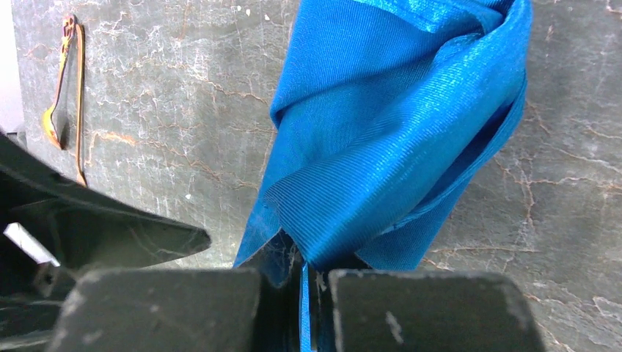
Query: For my depth test, please say which of the golden-copper utensils at (50, 123) and the spot at pixel (472, 174) is the farther object. Tell me briefly.
Result: The golden-copper utensils at (50, 123) is the more distant one.
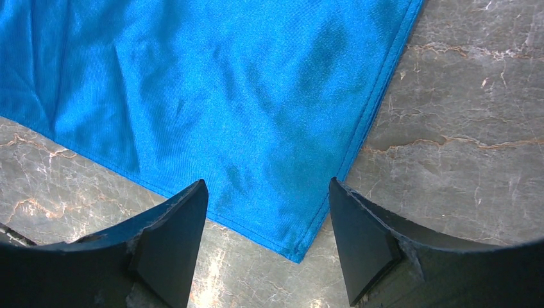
Query: For my depth test, please say which of the napkin at (212, 96) and the spot at pixel (407, 204) is the farther object. Tell me briefly.
Result: The napkin at (212, 96) is the more distant one.
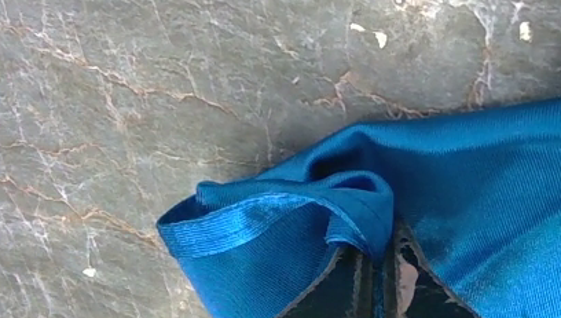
Query: For my depth test, please say which of the spot at pixel (158, 69) and the cloth at (278, 222) is the farther object. Tell me briefly.
Result: The spot at pixel (158, 69) is the more distant one.
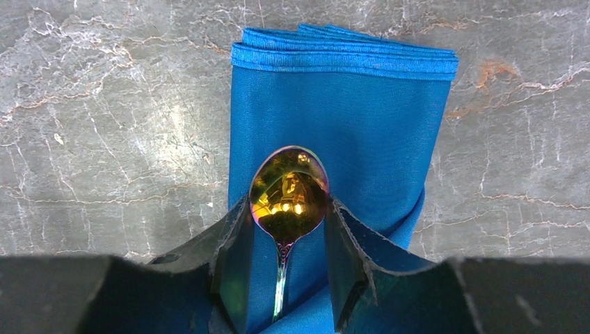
Query: For my depth test, please say which of the spot at pixel (467, 169) and the golden spoon at (289, 191) is the farther object. Tell me briefly.
Result: The spot at pixel (467, 169) is the more distant one.
